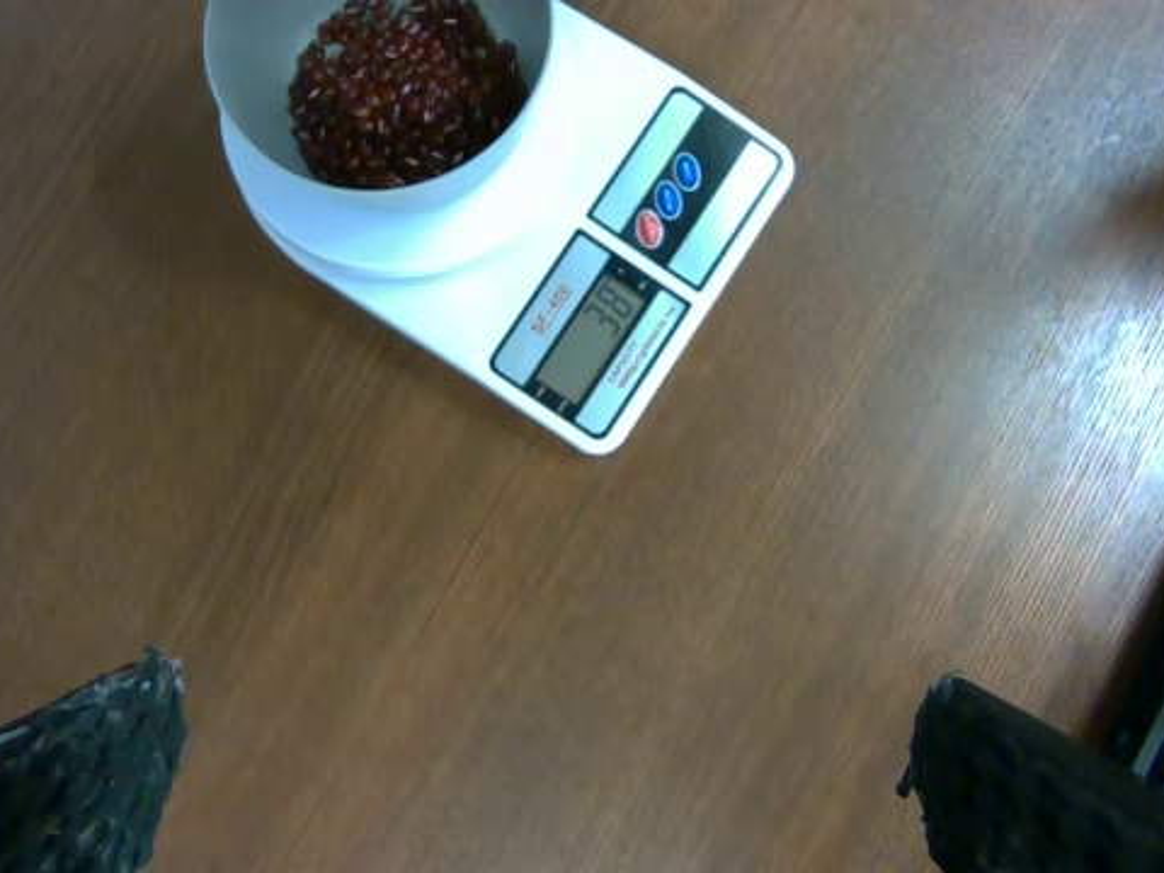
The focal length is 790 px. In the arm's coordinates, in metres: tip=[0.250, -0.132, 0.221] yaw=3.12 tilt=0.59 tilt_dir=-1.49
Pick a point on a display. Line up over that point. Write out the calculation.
Display: pixel (612, 306)
Spot straight below the gripper: (595, 591)
Gap right in the picture ≈ 0.007 m
Gap up in the picture ≈ 0.114 m
Picture right, in the arm's axes = (cos(yaw), sin(yaw)) = (cos(3.12), sin(3.12)) = (-1.000, 0.022)
Picture up, in the arm's axes = (-sin(yaw), cos(yaw)) = (-0.022, -1.000)
Move = gap right × picture right + gap up × picture up = 0.007 × (-1.000, 0.022) + 0.114 × (-0.022, -1.000) = (-0.010, -0.114) m
New position = tip + move = (0.250, -0.132) + (-0.010, -0.114) = (0.240, -0.246) m
Length of the move = √((-0.010)² + (-0.114)²) = 0.114 m
Lined up already (within 0.02 m)? 0.114 ≥ 0.02, so no
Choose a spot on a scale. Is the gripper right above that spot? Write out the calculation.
Scale: pixel (551, 280)
Spot straight below the gripper: (595, 591)
Gap right in the picture ≈ -0.019 m
Gap up in the picture ≈ 0.125 m
Picture right, in the arm's axes = (cos(yaw), sin(yaw)) = (cos(3.12), sin(3.12)) = (-1.000, 0.022)
Picture up, in the arm's axes = (-sin(yaw), cos(yaw)) = (-0.022, -1.000)
Move = gap right × picture right + gap up × picture up = -0.019 × (-1.000, 0.022) + 0.125 × (-0.022, -1.000) = (0.016, -0.125) m
New position = tip + move = (0.250, -0.132) + (0.016, -0.125) = (0.266, -0.257) m
Length of the move = √(0.016² + (-0.125)²) = 0.126 m
Lined up (within 0.02 m)? 0.126 ≥ 0.02, so no
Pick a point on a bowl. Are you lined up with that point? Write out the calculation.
Bowl: pixel (250, 52)
Spot straight below the gripper: (595, 591)
Gap right in the picture ≈ -0.125 m
Gap up in the picture ≈ 0.193 m
Picture right, in the arm's axes = (cos(yaw), sin(yaw)) = (cos(3.12), sin(3.12)) = (-1.000, 0.022)
Picture up, in the arm's axes = (-sin(yaw), cos(yaw)) = (-0.022, -1.000)
Move = gap right × picture right + gap up × picture up = -0.125 × (-1.000, 0.022) + 0.193 × (-0.022, -1.000) = (0.121, -0.196) m
New position = tip + move = (0.250, -0.132) + (0.121, -0.196) = (0.371, -0.328) m
Length of the move = √(0.121² + (-0.196)²) = 0.230 m
Lined up (within 0.02 m)? 0.230 ≥ 0.02, so no
